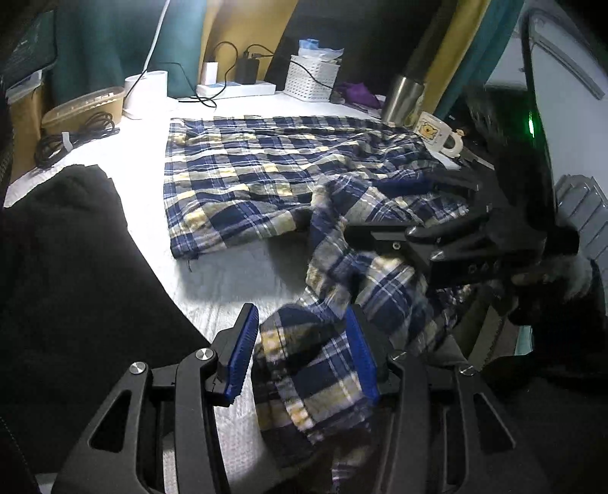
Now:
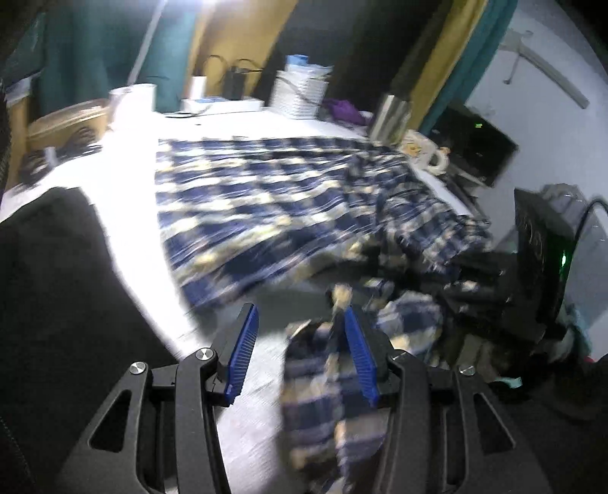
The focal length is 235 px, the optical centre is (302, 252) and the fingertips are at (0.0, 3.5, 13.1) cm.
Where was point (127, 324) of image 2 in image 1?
[133, 293]
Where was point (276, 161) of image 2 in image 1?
[286, 137]
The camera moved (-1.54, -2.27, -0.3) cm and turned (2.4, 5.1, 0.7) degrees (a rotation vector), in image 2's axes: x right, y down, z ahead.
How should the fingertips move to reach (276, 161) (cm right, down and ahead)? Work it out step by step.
Same point in image 1: (286, 137)
Lens distortion: too large to triangulate
Depth by eye ≈ 30.6 cm
Right of the camera ≈ -3.6 cm
Down from the camera ≈ -12.5 cm
Offset = (right, down, depth) - fingertips = (-3.6, -12.5, 30.6) - (0.0, 3.5, 13.1) = (-3.6, -16.0, 17.5) cm
Between the fingers? no
